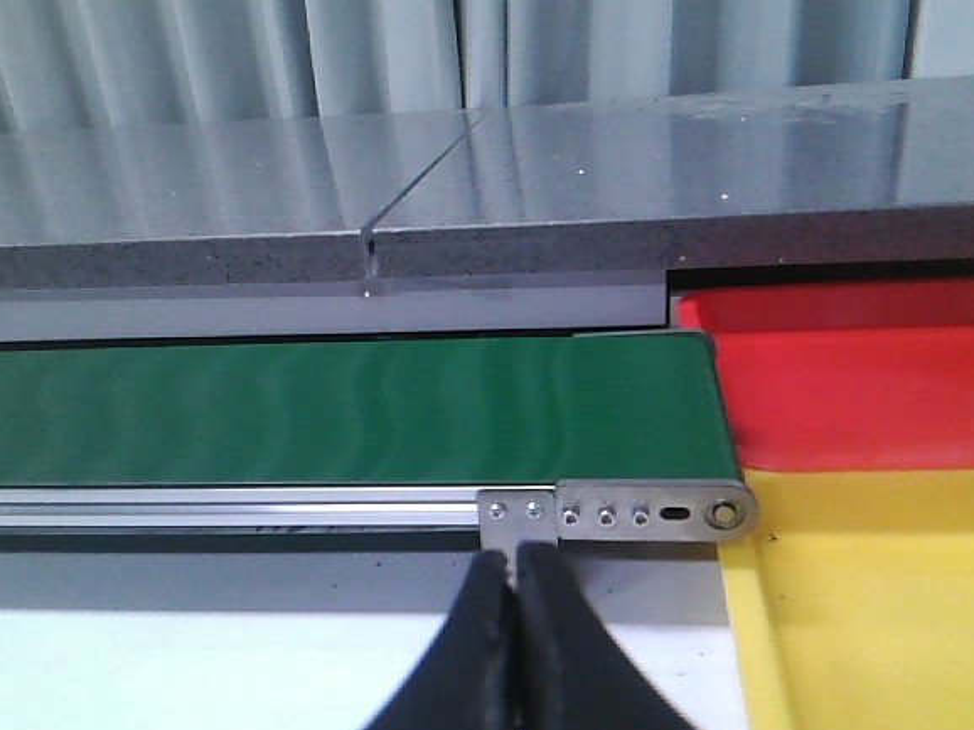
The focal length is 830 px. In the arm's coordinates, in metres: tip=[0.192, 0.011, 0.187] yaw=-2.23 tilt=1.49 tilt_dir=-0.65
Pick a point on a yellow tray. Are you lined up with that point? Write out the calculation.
Yellow tray: at (917, 641)
Spot straight below the gripper: below the picture
Gap right in the picture ~ 0.141 m
Gap up in the picture ~ 0.170 m
Picture right, in the arm's axes = (cos(yaw), sin(yaw)) = (cos(-2.23), sin(-2.23)) = (-0.612, -0.790)
Picture up, in the arm's axes = (-sin(yaw), cos(yaw)) = (0.790, -0.612)
Move = gap right * picture right + gap up * picture up = 0.141 * (-0.612, -0.790) + 0.170 * (0.790, -0.612) = (0.048, -0.215) m
Target = tip + move = (0.192, 0.011) + (0.048, -0.215) = (0.240, -0.204) m
Distance to move = sqrt(0.048**2 + (-0.215)**2) = 0.220 m
Lined up (within 0.02 m)? 0.220 >= 0.02, so no
